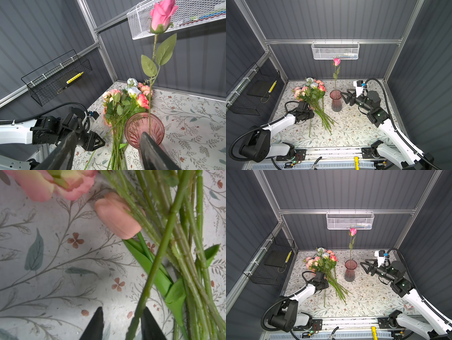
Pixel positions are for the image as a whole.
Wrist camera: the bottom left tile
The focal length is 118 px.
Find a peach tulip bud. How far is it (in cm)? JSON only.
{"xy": [117, 215], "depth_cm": 9.9}
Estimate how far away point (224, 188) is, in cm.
17.3
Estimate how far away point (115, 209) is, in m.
0.10
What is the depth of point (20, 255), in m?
0.10
